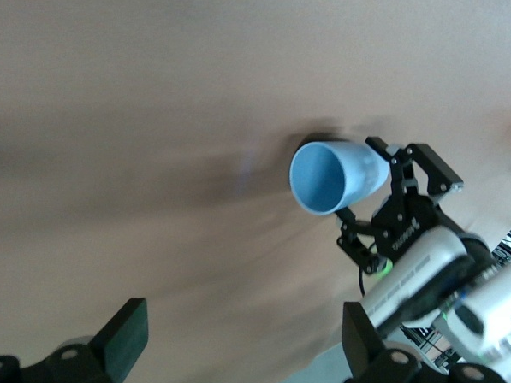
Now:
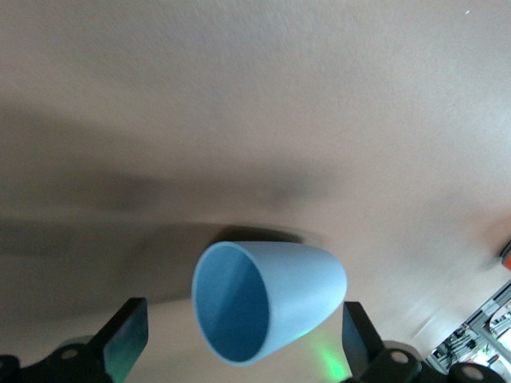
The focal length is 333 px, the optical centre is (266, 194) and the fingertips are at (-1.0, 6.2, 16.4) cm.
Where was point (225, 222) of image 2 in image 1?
[306, 131]
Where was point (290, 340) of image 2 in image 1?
[353, 202]
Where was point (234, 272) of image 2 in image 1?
[315, 162]
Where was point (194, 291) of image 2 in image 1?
[291, 176]
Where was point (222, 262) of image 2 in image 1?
[307, 156]
